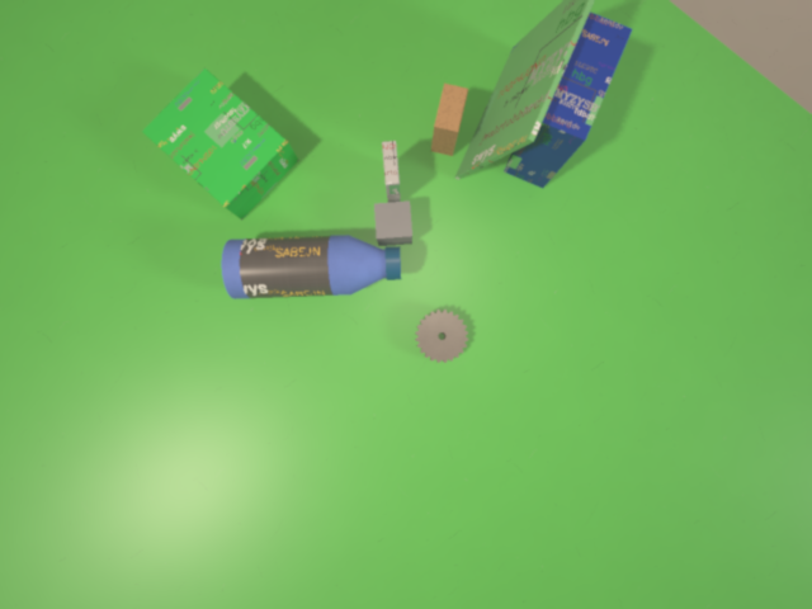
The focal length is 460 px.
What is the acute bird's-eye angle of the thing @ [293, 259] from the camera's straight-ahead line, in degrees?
roughly 89°
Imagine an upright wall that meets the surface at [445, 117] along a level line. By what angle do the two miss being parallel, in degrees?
roughly 90°
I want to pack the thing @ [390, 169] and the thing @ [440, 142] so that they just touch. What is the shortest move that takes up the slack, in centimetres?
roughly 3.6 cm
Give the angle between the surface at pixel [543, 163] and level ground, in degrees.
roughly 90°
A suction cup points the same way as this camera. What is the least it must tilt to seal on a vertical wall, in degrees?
roughly 85°
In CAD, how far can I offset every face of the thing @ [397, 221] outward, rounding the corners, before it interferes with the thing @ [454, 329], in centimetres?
roughly 6.9 cm
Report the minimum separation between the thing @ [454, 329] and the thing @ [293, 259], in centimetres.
roughly 3.9 cm
